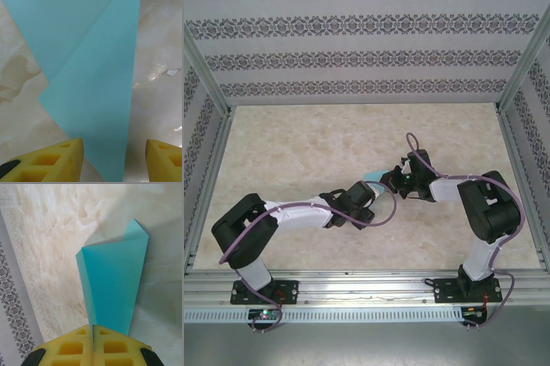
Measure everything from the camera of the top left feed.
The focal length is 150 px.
from the fingertips, is the paper at (97,83) under 2.1 cm away
Return a boolean. False
